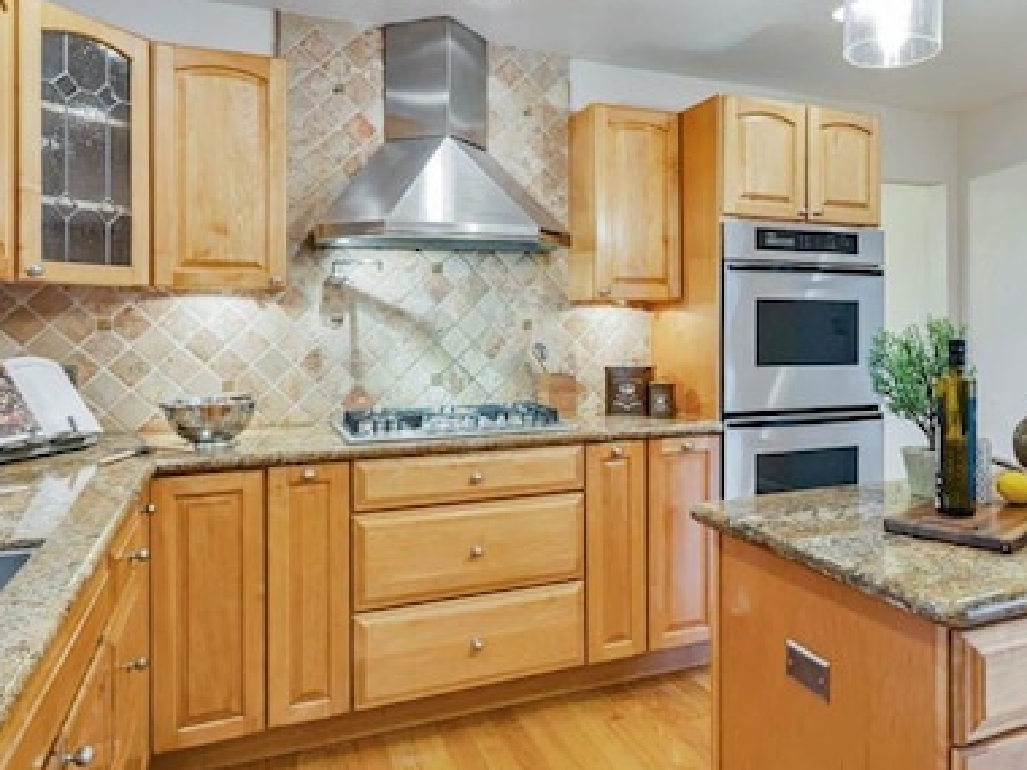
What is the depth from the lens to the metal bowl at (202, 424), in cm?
248.0
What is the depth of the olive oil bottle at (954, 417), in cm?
152.7
